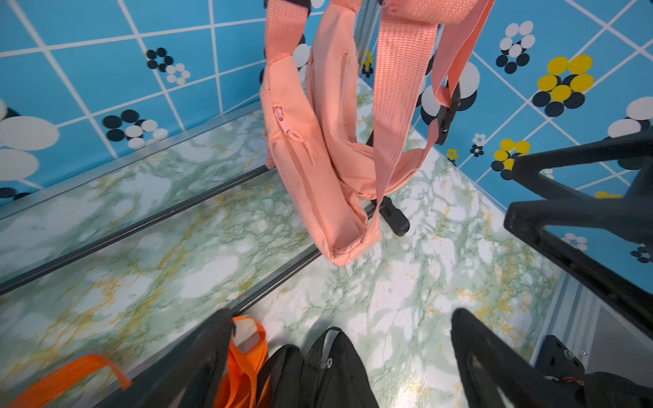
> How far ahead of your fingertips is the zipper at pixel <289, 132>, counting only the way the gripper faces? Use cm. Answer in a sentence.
In the pointing direction, the distance still to close between the jaws and the zipper at pixel <289, 132> is 25.3 cm.
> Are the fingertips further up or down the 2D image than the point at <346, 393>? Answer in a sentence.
The fingertips are further up in the 2D image.
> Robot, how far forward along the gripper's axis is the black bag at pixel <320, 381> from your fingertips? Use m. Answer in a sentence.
Counting only the direction the gripper points, the black bag at pixel <320, 381> is ahead of the jaw tips by 0.107 m.
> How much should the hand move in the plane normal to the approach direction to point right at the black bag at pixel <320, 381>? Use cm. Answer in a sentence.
The gripper should go 2.3 cm to the left and 27.1 cm down.
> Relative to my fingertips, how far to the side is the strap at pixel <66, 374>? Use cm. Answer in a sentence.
Relative to the jaws, the side-to-side position of the strap at pixel <66, 374> is 31.6 cm to the left.
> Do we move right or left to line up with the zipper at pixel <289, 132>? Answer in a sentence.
For alignment with the zipper at pixel <289, 132>, the direction of travel is left.
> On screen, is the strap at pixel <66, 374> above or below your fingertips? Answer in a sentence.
In the photo, the strap at pixel <66, 374> is below the fingertips.
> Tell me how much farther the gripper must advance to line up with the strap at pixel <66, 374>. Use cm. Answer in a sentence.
The remaining forward travel before the fingers are even with the strap at pixel <66, 374> is 8.6 cm.
